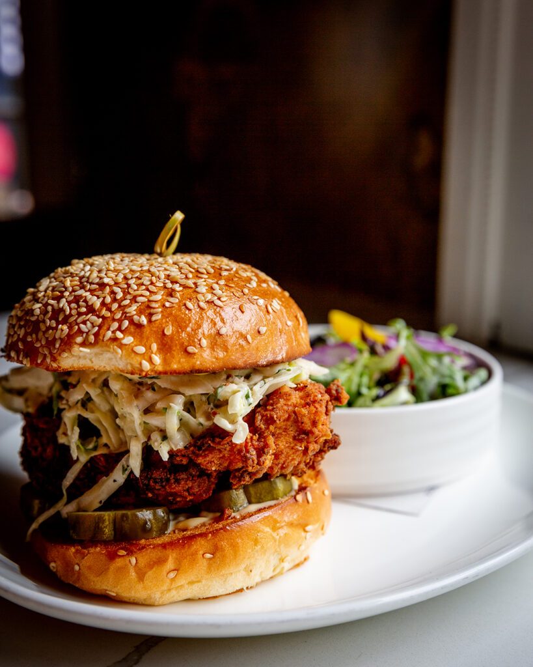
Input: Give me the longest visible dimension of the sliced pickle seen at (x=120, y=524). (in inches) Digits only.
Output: 1.4
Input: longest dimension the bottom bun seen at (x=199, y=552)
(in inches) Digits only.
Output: 3.9
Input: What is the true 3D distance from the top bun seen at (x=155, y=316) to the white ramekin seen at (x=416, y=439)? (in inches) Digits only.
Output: 6.0
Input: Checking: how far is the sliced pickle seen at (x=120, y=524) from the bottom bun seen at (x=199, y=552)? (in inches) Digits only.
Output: 1.2
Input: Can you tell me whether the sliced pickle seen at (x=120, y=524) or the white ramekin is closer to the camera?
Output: sliced pickle
